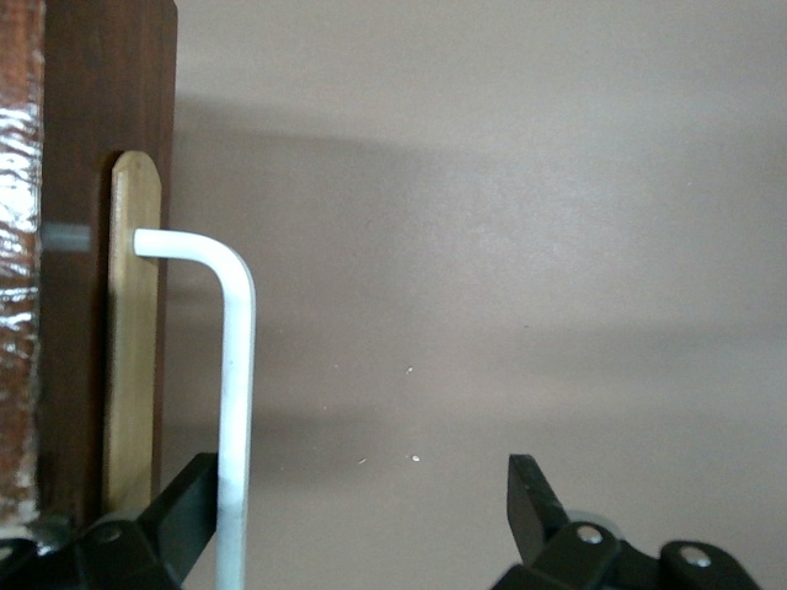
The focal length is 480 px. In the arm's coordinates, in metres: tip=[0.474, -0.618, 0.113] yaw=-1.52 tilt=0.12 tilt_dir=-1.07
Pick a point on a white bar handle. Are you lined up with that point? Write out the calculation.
White bar handle: at (151, 242)
Going straight down, the gripper lands at: (359, 397)
Offset right in the image ≈ -0.059 m
Offset up in the image ≈ 0.081 m
Image right, in the arm's axes = (cos(yaw), sin(yaw)) = (cos(-1.52), sin(-1.52)) = (0.051, -0.999)
Image up, in the arm's axes = (-sin(yaw), cos(yaw)) = (0.999, 0.051)
Move = offset right * image right + offset up * image up = -0.059 * (0.051, -0.999) + 0.081 * (0.999, 0.051) = (0.078, 0.063) m
Goal = tip + move = (0.474, -0.618) + (0.078, 0.063) = (0.552, -0.555) m
Length of the move = sqrt(0.078^2 + 0.063^2) = 0.100 m
Lined up (within 0.02 m)? 0.100 >= 0.02, so no
